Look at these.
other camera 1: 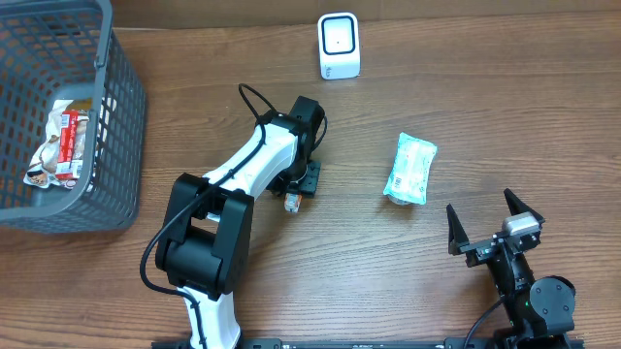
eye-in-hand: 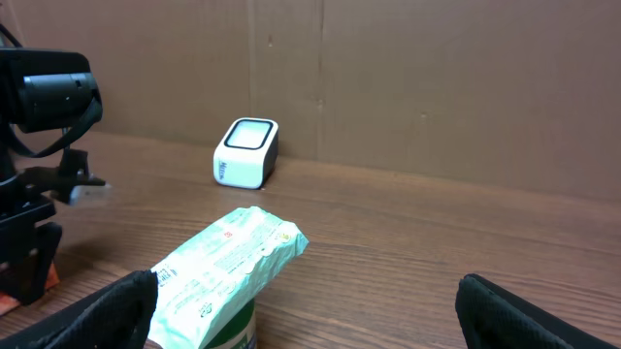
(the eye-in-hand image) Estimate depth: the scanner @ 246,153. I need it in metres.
0.517
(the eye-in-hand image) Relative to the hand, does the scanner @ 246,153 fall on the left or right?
left
